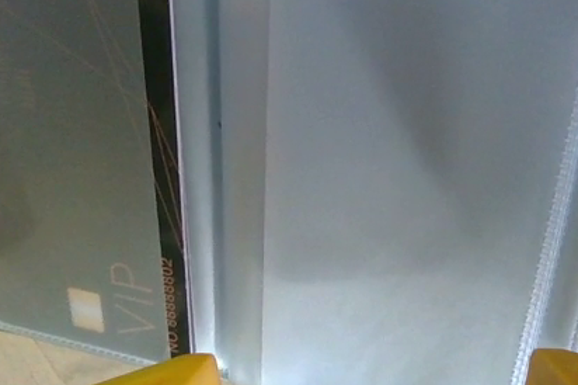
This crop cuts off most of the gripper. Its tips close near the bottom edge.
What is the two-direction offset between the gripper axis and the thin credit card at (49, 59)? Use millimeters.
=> Shift 60 mm to the left and 47 mm up.
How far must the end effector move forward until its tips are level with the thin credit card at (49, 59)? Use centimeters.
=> 3 cm in the pointing direction.
